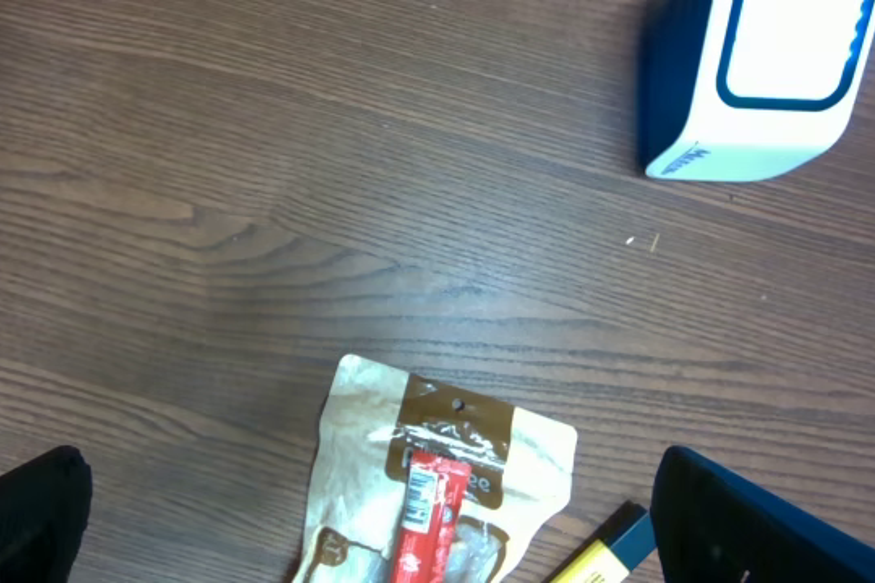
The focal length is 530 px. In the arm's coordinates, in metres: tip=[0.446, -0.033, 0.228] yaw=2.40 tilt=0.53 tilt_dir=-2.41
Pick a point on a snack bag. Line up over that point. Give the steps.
Snack bag: pixel (396, 413)
Where the gripper would land: (341, 373)
Offset right in the picture ≈ 0.033 m
Offset up in the picture ≈ -0.023 m
Picture right, in the arm's axes = (cos(yaw), sin(yaw)) = (cos(2.40), sin(2.40)) = (-0.737, 0.675)
Picture up, in the arm's axes = (-sin(yaw), cos(yaw)) = (-0.675, -0.737)
Move = offset right × picture right + offset up × picture up = 0.033 × (-0.737, 0.675) + (-0.023) × (-0.675, -0.737) = (-0.009, 0.039) m
New position = tip + move = (0.446, -0.033) + (-0.009, 0.039) = (0.437, 0.006) m
Distance to move = √((-0.009)² + 0.039²) = 0.040 m
Lined up to begin with (within 0.02 m)? 0.040 ≥ 0.02, so no
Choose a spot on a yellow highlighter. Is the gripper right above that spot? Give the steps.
Yellow highlighter: pixel (614, 553)
Where the gripper would land: (341, 373)
Offset right in the picture ≈ 0.165 m
Offset up in the picture ≈ -0.106 m
Picture right, in the arm's axes = (cos(yaw), sin(yaw)) = (cos(2.40), sin(2.40)) = (-0.737, 0.675)
Picture up, in the arm's axes = (-sin(yaw), cos(yaw)) = (-0.675, -0.737)
Move = offset right × picture right + offset up × picture up = 0.165 × (-0.737, 0.675) + (-0.106) × (-0.675, -0.737) = (-0.050, 0.189) m
New position = tip + move = (0.446, -0.033) + (-0.050, 0.189) = (0.396, 0.156) m
Distance to move = √((-0.050)² + 0.189²) = 0.196 m
Lined up (within 0.02 m)? 0.196 ≥ 0.02, so no
